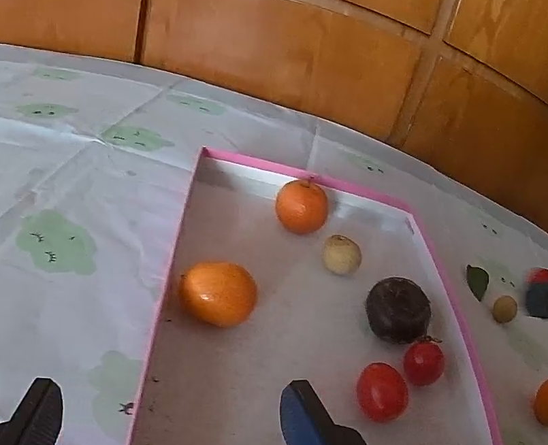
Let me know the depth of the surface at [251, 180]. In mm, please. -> 333
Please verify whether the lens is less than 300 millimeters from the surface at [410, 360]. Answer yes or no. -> yes
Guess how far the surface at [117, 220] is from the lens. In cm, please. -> 27.0
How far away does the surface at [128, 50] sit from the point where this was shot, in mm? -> 558
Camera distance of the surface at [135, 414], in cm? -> 13.4
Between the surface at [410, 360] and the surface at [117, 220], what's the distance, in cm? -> 21.0
